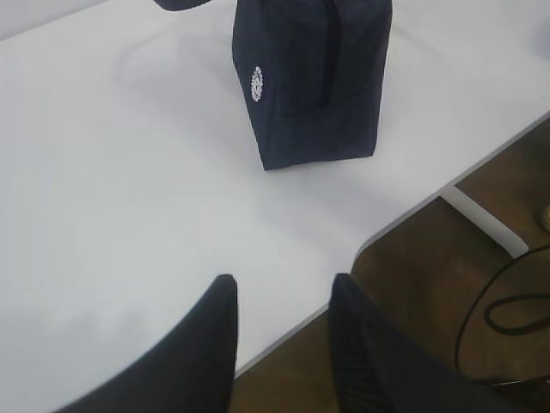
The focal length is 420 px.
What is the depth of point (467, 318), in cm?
109.0
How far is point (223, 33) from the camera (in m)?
0.620
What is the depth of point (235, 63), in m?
0.552
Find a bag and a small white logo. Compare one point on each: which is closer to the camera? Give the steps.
Bag: pixel (310, 56), depth ≈ 34.5 cm
Small white logo: pixel (256, 88), depth ≈ 41.5 cm
Compare the depths: 34.5 < 41.5
Answer: bag
